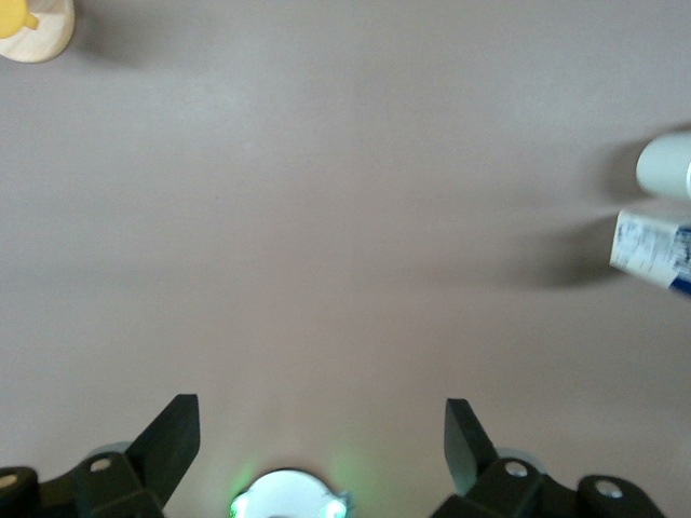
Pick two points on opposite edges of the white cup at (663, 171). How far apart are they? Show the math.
True size: about 7.4 cm
Opposite edges: (663, 135), (663, 194)
Size in the image = 194 - 135 = 59 px
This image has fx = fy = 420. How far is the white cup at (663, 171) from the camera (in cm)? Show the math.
Depth = focal length * true size / size in the image = 420 * 7.4 / 59 = 52.7 cm
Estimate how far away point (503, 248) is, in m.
0.577
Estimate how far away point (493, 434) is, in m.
0.660
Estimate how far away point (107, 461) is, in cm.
10.9
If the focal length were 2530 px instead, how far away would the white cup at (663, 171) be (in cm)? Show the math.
Depth = focal length * true size / size in the image = 2530 * 7.4 / 59 = 317.3 cm
